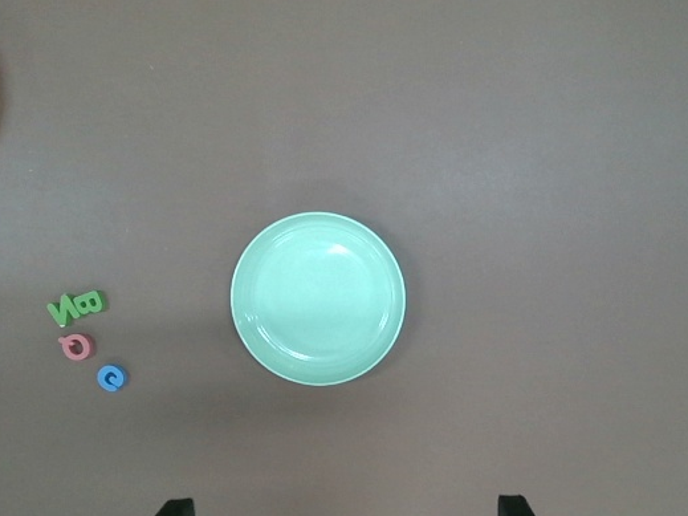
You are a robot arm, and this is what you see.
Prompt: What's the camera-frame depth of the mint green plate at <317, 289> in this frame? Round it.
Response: About 24 in.

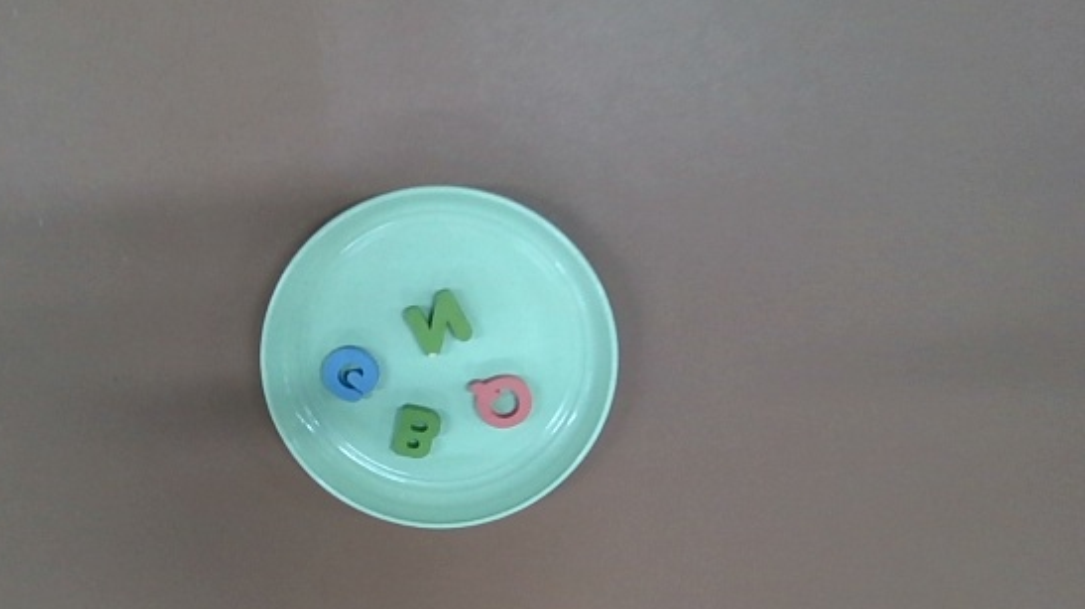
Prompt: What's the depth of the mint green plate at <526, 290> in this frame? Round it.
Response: About 17 in.

